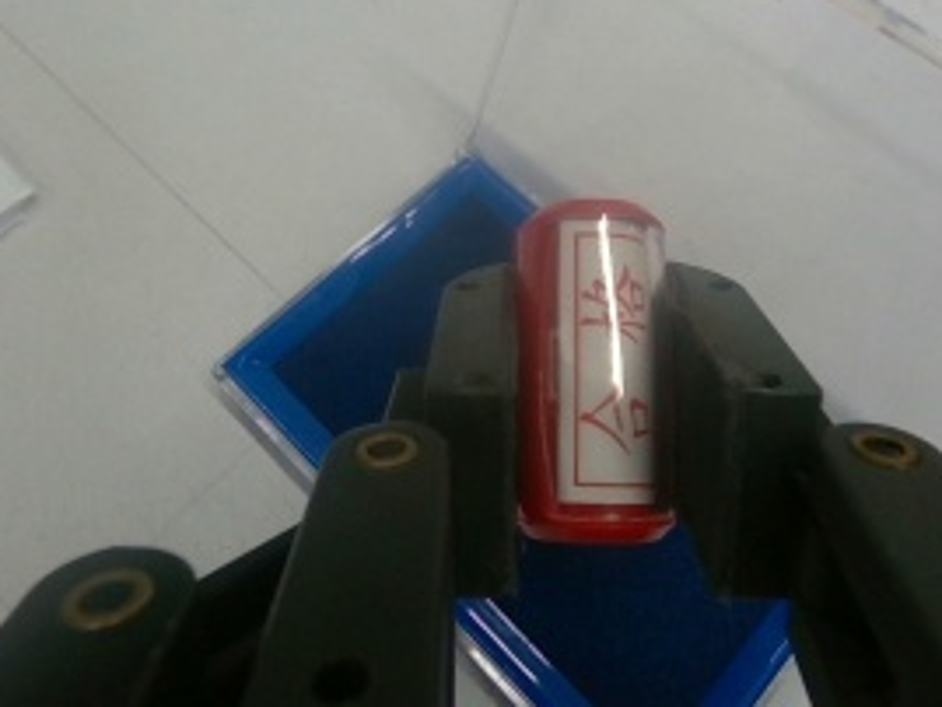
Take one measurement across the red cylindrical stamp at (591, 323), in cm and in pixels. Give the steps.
Real span ≈ 4.2 cm
Endpoints: (590, 200), (595, 540)
Span in the image = √((595 − 590)² + (540 − 200)²) = 340 px
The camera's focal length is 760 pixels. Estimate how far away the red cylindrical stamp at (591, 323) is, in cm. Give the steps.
Distance from the camera = focal length × real span / span in the image = 760 × 4.2 / 340 = 9.4 cm
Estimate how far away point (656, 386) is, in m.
0.091
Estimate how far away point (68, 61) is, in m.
0.231
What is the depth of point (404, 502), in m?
0.063
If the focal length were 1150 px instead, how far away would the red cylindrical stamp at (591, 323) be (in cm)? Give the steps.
Distance from the camera = focal length × real span / span in the image = 1150 × 4.2 / 340 = 14.2 cm
